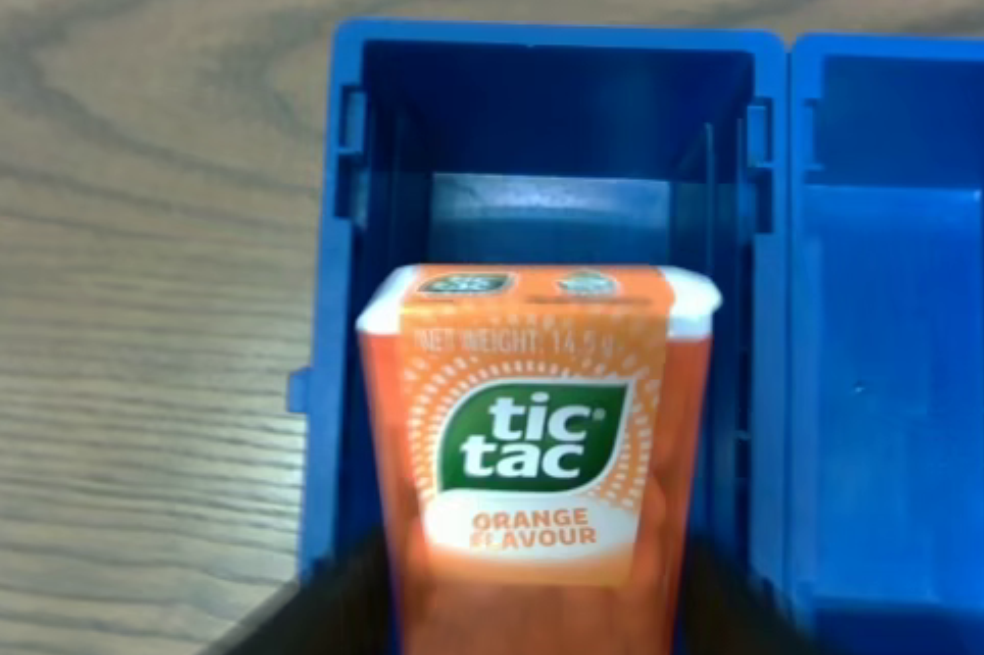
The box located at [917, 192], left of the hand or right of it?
right
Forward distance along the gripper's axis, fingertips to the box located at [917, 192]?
roughly 150 millimeters
